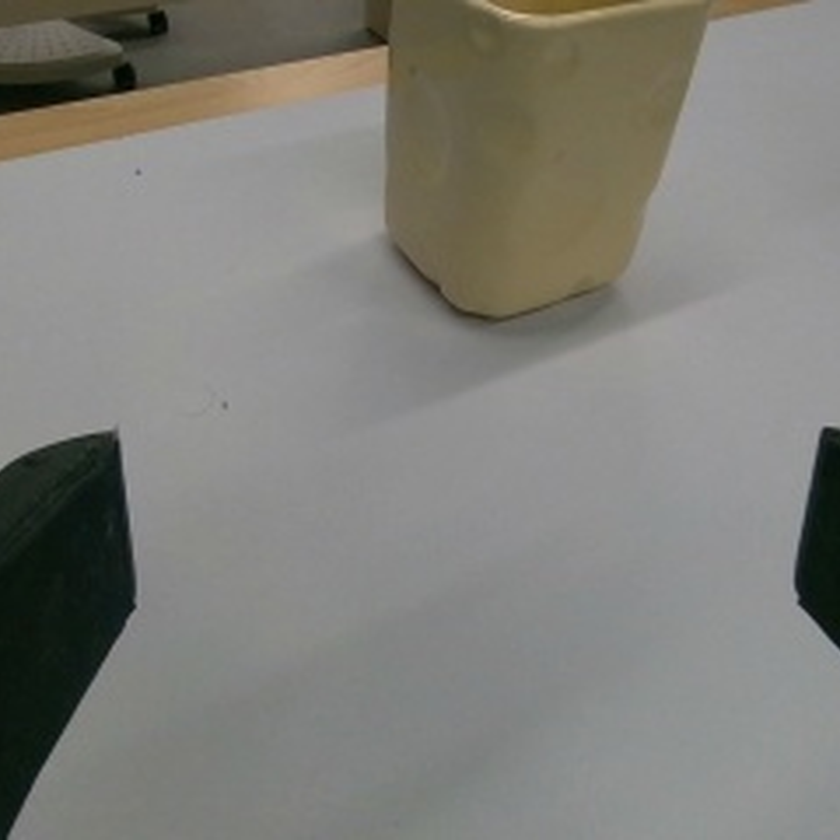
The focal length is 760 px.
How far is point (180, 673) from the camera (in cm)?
18.8
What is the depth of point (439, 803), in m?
0.170
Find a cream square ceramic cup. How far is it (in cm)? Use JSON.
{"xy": [537, 82], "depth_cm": 21.3}
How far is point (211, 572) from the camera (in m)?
0.209
